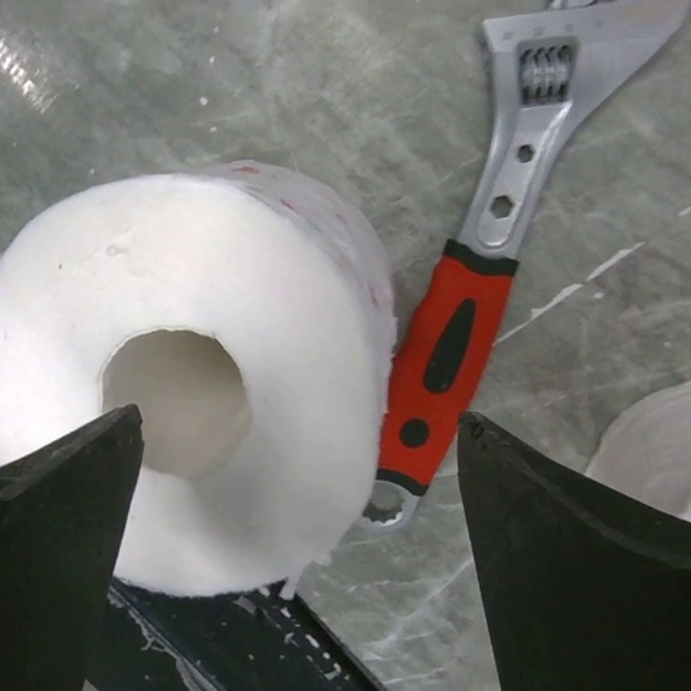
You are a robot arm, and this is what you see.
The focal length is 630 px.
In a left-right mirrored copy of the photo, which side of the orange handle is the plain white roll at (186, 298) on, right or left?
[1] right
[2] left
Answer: 1
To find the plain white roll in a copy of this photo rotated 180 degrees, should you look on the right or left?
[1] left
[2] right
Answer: 2
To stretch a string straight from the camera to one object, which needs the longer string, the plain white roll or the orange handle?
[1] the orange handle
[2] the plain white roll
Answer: 1
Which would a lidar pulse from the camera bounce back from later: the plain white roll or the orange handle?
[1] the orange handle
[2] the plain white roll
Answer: 1
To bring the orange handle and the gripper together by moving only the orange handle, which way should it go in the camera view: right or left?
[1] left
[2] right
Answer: 1
